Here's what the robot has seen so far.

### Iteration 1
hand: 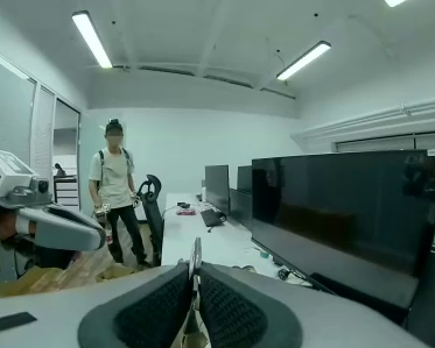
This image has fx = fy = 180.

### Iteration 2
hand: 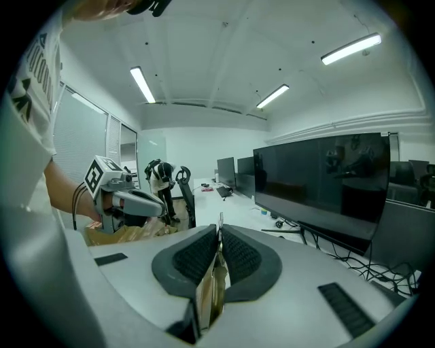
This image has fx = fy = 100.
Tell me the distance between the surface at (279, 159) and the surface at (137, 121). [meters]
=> 4.02 meters or so.
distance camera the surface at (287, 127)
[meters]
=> 3.29 meters from the camera.
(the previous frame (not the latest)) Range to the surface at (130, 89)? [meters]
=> Close to 3.31 meters.
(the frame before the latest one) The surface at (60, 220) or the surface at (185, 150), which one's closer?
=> The surface at (60, 220), it seems.
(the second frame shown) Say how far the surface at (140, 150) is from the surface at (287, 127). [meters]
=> Straight line: 5.25 meters.
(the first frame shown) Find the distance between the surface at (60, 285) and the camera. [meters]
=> Close to 1.18 meters.
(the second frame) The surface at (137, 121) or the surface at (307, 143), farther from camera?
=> The surface at (137, 121) is further.
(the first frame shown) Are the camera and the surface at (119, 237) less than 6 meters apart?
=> Yes.
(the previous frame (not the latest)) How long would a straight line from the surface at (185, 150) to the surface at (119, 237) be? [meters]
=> About 2.12 meters apart.
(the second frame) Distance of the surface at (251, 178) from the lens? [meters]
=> I'd estimate 1.04 meters.
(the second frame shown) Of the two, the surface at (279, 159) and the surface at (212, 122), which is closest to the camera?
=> The surface at (279, 159) sits closer.
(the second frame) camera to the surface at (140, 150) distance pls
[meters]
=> Roughly 2.81 meters.
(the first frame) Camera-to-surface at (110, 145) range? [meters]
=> Close to 1.50 meters.
